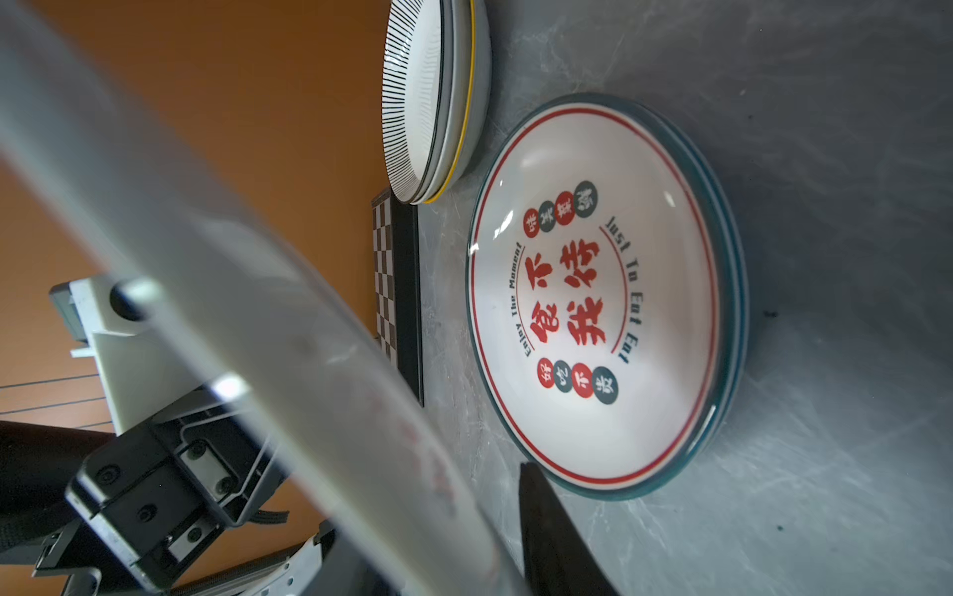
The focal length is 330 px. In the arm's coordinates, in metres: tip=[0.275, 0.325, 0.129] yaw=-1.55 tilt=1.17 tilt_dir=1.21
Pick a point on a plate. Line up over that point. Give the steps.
Plate: pixel (607, 290)
Going straight down, the gripper lands at: (667, 421)
Gap right in the image ≈ -0.044 m
Gap up in the image ≈ 0.043 m
Image right, in the arm's axes = (cos(yaw), sin(yaw)) = (cos(-1.55), sin(-1.55)) = (0.021, -1.000)
Image up, in the arm's axes = (-sin(yaw), cos(yaw)) = (1.000, 0.021)
Move = gap right * image right + gap up * image up = -0.044 * (0.021, -1.000) + 0.043 * (1.000, 0.021) = (0.042, 0.045) m
Goal = tip + move = (0.275, 0.325) + (0.042, 0.045) = (0.317, 0.370) m
Distance to move = sqrt(0.042^2 + 0.045^2) = 0.062 m
Lined up already (within 0.02 m)? 0.062 >= 0.02, so no
